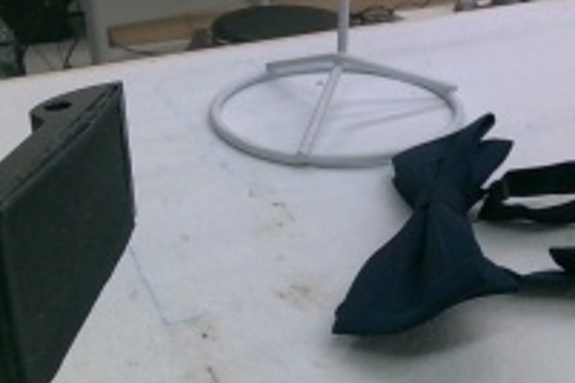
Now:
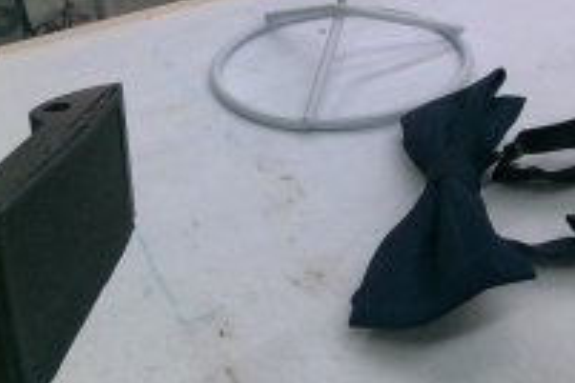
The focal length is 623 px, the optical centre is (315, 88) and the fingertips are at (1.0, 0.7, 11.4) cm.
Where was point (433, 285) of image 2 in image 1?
[417, 295]
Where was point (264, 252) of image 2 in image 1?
[251, 267]
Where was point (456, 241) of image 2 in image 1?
[442, 255]
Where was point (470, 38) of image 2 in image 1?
[461, 97]
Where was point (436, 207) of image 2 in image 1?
[423, 227]
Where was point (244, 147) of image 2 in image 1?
[238, 175]
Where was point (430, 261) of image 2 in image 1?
[415, 274]
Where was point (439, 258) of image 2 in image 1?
[424, 271]
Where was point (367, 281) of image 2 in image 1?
[352, 293]
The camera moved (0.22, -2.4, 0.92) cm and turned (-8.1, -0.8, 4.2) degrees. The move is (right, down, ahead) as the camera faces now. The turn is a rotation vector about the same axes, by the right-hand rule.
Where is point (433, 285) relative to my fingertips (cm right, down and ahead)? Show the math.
Same point in image 1: (417, 295)
Lens distortion: small
Corrected for the turn = (417, 295) rotated by (8.1, 0.8, -4.2) degrees = (434, 193)
Parallax in y = 193 - 285 = -92 px
Pixels from centre = 193 - 88 = 105 px
Depth = (focal length * move down - pixels from centre * move ahead) / parallax = (623 * (-2.4) - 105 * 0.92) / (-92) = (-1495.2 - 96.6) / (-92) = -1591.8 / (-92) = 17.3 cm
Right of the camera = (x - centre x) * depth / focal length = (433 - 315) * 17.3 / 623 = 3.3 cm
Down from the camera = (y - centre y) * depth / focal length = (285 - 88) * 17.3 / 623 = 5.5 cm
From the fingertips = (right, down, depth) - fingertips = (3.3, 5.5, 17.3) - (1.0, 0.7, 11.4) = (2.3, 4.8, 5.9) cm
Between the fingers? no
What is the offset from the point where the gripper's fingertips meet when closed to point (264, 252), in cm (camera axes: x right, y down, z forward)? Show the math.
Same point in image 1: (251, 267)
Lens distortion: small
Corrected for the turn = (251, 267) rotated by (8.1, 0.8, -4.2) degrees = (271, 178)
Parallax in y = 178 - 252 = -74 px
Pixels from centre = 178 - 88 = 90 px
Depth = (focal length * move down - pixels from centre * move ahead) / parallax = (623 * (-2.4) - 90 * 0.92) / (-74) = (-1495.2 - 82.8) / (-74) = -1578 / (-74) = 21.3 cm
Right of the camera = (x - centre x) * depth / focal length = (264 - 315) * 21.3 / 623 = -1.7 cm
Down from the camera = (y - centre y) * depth / focal length = (252 - 88) * 21.3 / 623 = 5.6 cm
From the fingertips = (right, down, depth) - fingertips = (-1.7, 5.6, 21.3) - (1.0, 0.7, 11.4) = (-2.7, 4.9, 9.9) cm
Between the fingers? no
